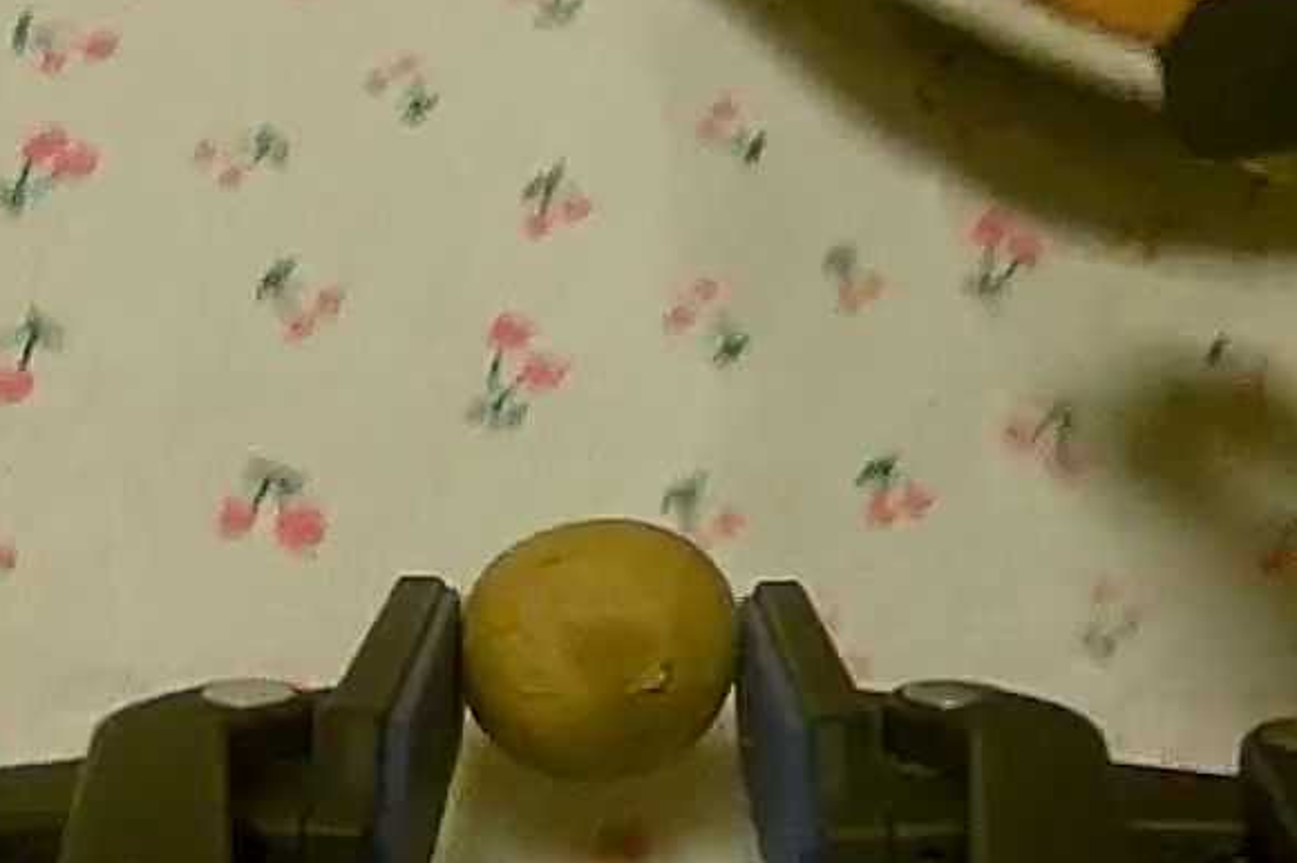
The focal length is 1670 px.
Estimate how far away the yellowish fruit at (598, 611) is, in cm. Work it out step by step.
Actual size: about 2.4 cm
Edges: (591, 519), (611, 779)
Apparent size = sqrt((611 - 591)^2 + (779 - 519)^2) = 261 px
Distance = focal length * actual size / apparent size = 1670 * 2.4 / 261 = 15.4 cm
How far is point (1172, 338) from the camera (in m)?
0.264
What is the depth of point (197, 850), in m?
0.084
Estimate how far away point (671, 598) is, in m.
0.147
